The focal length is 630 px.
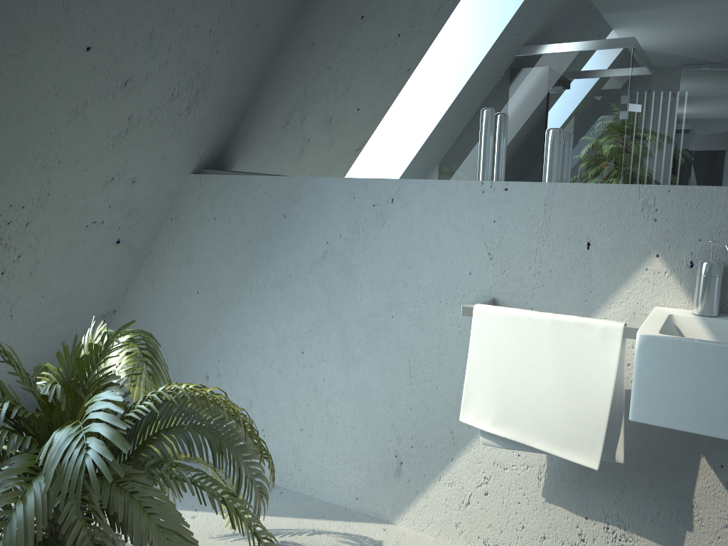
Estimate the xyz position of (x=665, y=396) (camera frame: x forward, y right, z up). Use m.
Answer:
(1.39, 0.67, -0.27)

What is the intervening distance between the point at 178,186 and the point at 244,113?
16.0 inches

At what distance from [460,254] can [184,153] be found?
3.88 feet

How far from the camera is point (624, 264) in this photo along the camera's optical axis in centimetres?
178

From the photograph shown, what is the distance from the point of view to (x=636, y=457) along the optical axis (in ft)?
5.96

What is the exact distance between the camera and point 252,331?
2.51 metres

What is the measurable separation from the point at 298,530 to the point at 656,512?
1159 mm

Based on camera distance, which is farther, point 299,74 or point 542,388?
point 299,74

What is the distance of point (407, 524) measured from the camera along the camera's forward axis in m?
2.24

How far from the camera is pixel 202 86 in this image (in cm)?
229

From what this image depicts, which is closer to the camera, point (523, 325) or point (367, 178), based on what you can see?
point (523, 325)

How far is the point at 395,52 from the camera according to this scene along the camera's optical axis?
7.21 feet

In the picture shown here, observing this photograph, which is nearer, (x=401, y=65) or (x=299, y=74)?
(x=401, y=65)

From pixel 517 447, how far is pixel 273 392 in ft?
3.42

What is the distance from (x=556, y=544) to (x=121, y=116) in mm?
1979

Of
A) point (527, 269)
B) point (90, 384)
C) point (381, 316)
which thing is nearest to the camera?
point (90, 384)

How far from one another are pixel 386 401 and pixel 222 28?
1.41 m

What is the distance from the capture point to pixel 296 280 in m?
2.37

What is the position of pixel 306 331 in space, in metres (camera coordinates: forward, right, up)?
(2.37, -0.22, -0.22)

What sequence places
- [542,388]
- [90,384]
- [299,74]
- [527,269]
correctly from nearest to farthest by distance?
1. [90,384]
2. [542,388]
3. [527,269]
4. [299,74]

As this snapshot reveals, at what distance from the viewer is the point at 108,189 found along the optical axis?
232 centimetres

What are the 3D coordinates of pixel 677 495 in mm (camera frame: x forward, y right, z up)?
(1773, 881, -625)

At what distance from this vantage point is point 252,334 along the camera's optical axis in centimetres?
251
